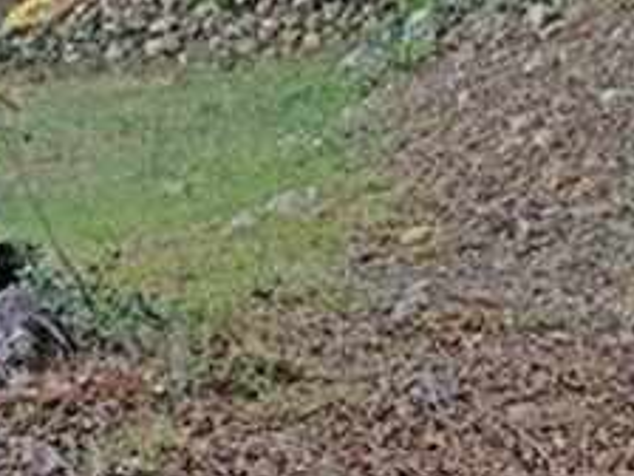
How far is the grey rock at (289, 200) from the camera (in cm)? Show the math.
Endpoints: (264, 206), (320, 198)
Actual span: about 19.0 cm
Apparent span = sqrt((320 - 264)^2 + (206 - 198)^2) = 57 px
Focal length: about 1860 px
Distance = focal length * actual span / apparent span = 1860 * 19.0 / 57 = 620.0 cm
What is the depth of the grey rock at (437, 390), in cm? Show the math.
Endpoints: (408, 387), (460, 387)
Actual span: about 9.8 cm
Apparent span = 460 - 408 = 52 px
Distance = focal length * actual span / apparent span = 1860 * 9.8 / 52 = 350.5 cm
